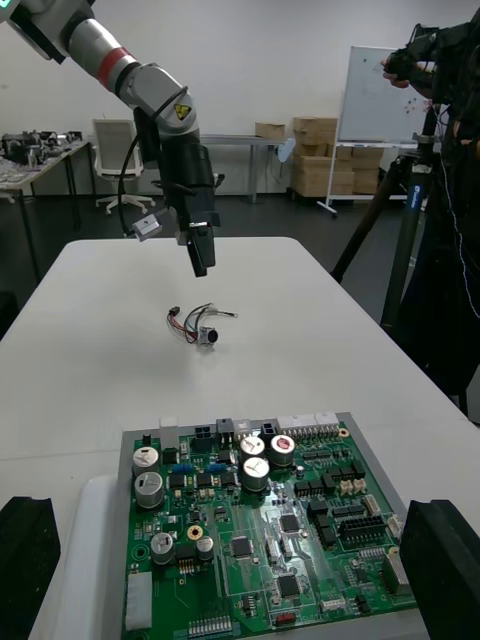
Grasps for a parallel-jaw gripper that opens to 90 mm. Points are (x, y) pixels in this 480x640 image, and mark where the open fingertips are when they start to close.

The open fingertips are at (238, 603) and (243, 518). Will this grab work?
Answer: No

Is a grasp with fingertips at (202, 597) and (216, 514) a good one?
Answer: Yes

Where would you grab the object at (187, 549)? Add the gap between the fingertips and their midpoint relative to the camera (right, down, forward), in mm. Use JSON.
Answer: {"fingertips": [[162, 515], [207, 592]], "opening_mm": 54, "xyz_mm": [-30, 134, 227]}

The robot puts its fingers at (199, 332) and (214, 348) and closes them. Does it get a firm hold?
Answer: Yes

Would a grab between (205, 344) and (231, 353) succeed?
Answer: No

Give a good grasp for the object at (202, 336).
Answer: [[190, 338], [224, 343]]

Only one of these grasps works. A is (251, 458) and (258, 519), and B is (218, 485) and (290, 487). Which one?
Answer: B

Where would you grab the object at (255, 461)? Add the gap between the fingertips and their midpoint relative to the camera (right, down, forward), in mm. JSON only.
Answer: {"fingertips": [[206, 484], [302, 481]], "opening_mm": 66, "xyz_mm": [14, 111, 268]}

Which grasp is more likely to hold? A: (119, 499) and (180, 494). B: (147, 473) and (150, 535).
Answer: A

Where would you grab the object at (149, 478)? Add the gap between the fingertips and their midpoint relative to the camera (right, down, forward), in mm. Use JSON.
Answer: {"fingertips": [[119, 502], [179, 489]], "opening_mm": 39, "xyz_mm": [-55, 115, 257]}

